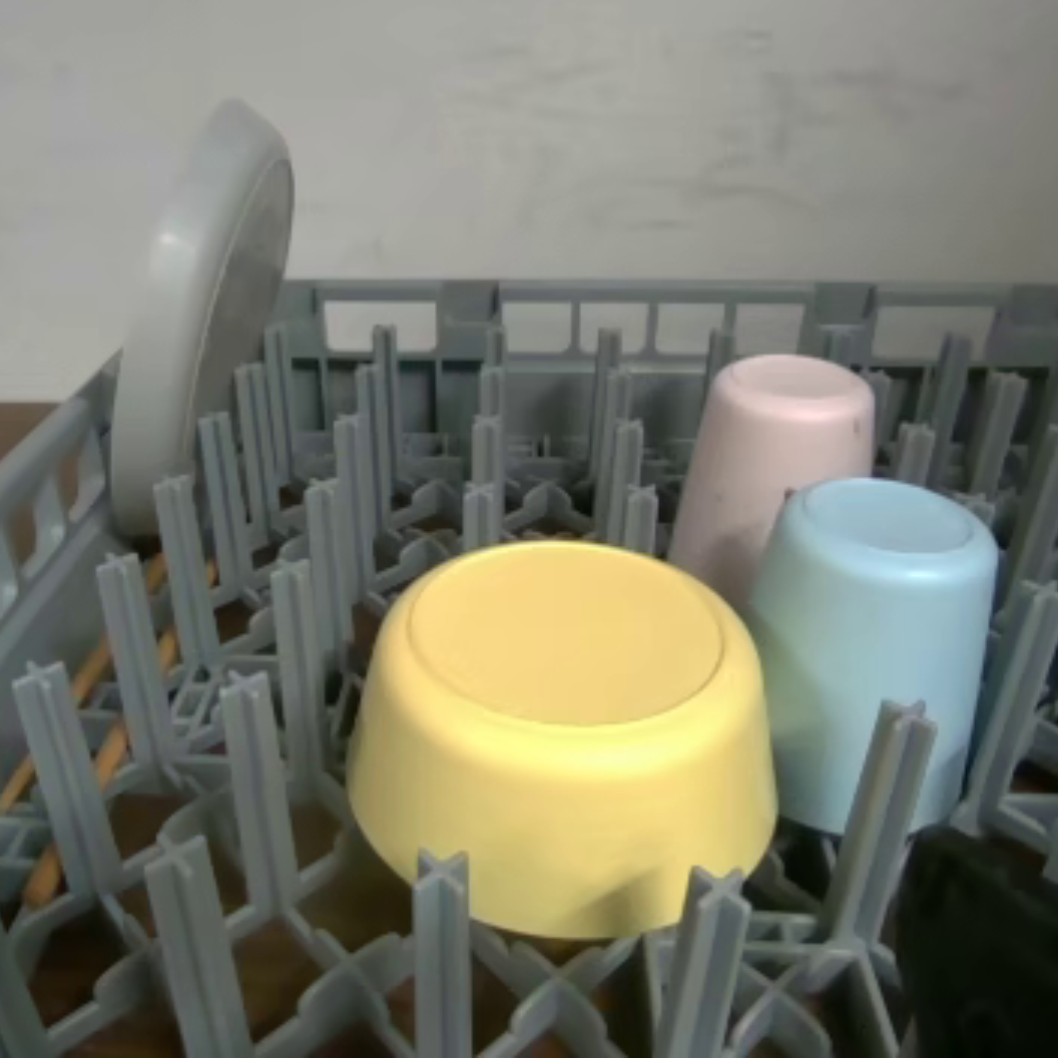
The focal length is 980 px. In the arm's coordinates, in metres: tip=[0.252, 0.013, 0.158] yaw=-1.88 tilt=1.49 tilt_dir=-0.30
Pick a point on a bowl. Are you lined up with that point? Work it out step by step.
Bowl: pixel (563, 725)
Where the gripper would land, going straight down: below the image
Gap right in the image ≈ 0.027 m
Gap up in the image ≈ 0.102 m
Image right, in the arm's axes = (cos(yaw), sin(yaw)) = (cos(-1.88), sin(-1.88)) = (-0.304, -0.953)
Image up, in the arm's axes = (-sin(yaw), cos(yaw)) = (0.953, -0.304)
Move = gap right × image right + gap up × image up = 0.027 × (-0.304, -0.953) + 0.102 × (0.953, -0.304) = (0.089, -0.057) m
Goal = tip + move = (0.252, 0.013) + (0.089, -0.057) = (0.341, -0.044) m
Distance to move = √(0.089² + (-0.057)²) = 0.106 m
Lined up (within 0.02 m)? 0.106 ≥ 0.02, so no
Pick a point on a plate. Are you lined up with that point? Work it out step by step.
Plate: pixel (196, 308)
Where the gripper would land, going straight down: below the image
Gap right in the image ≈ -0.084 m
Gap up in the image ≈ 0.266 m
Image right, in the arm's axes = (cos(yaw), sin(yaw)) = (cos(-1.88), sin(-1.88)) = (-0.304, -0.953)
Image up, in the arm's axes = (-sin(yaw), cos(yaw)) = (0.953, -0.304)
Move = gap right × image right + gap up × image up = -0.084 × (-0.304, -0.953) + 0.266 × (0.953, -0.304) = (0.279, -0.001) m
Goal = tip + move = (0.252, 0.013) + (0.279, -0.001) = (0.531, 0.012) m
Distance to move = √(0.279² + (-0.001)²) = 0.279 m
Lined up (within 0.02 m)? 0.279 ≥ 0.02, so no
